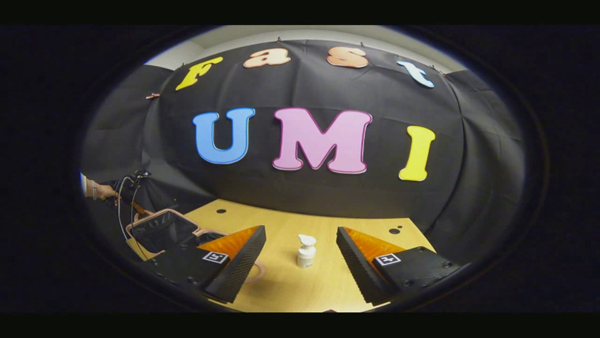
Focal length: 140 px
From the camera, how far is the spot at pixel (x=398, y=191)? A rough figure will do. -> 55 centimetres
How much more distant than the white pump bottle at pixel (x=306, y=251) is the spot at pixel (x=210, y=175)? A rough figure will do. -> 34 centimetres
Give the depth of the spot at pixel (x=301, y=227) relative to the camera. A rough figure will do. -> 60 centimetres
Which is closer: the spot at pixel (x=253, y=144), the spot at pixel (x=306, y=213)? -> The spot at pixel (x=253, y=144)
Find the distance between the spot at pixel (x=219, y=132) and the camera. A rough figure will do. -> 57 centimetres
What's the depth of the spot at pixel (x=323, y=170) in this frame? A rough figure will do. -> 57 centimetres
